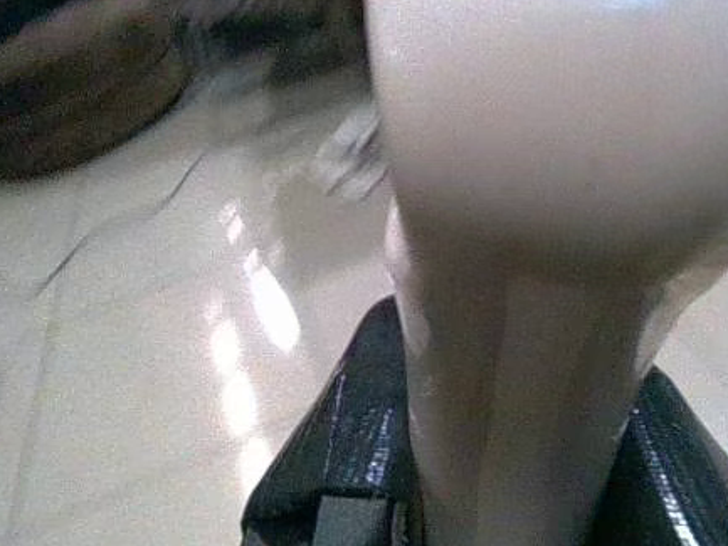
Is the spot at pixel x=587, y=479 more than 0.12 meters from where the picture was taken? no
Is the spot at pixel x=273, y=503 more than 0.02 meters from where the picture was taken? yes
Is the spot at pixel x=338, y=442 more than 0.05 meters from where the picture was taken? yes
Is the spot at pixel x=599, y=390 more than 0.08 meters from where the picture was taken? no
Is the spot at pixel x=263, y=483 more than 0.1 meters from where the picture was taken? no
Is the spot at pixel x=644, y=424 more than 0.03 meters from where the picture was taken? yes
